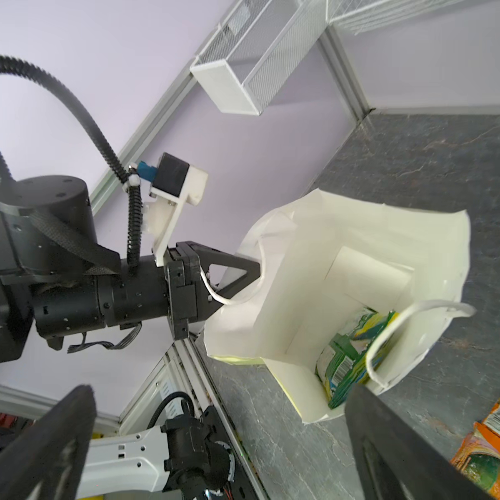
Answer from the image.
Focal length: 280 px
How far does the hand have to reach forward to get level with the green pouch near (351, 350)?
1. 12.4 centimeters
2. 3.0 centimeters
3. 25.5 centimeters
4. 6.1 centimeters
3
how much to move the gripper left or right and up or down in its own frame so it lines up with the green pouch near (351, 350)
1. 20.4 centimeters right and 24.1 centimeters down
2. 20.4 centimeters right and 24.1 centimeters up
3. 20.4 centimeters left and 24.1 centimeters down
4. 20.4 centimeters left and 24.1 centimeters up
1
